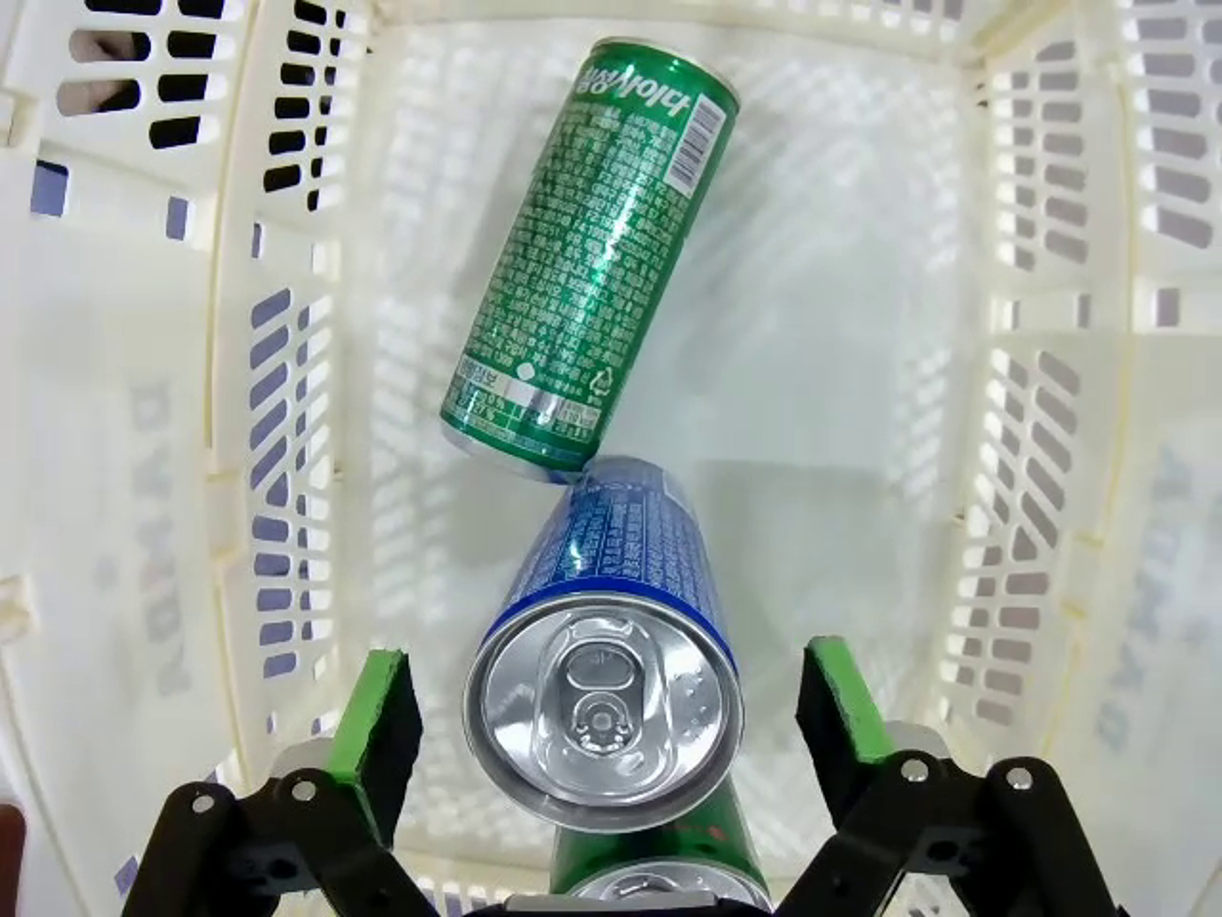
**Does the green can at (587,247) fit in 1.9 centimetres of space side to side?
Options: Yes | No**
No

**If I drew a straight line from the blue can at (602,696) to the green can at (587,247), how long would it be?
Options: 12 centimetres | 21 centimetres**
12 centimetres

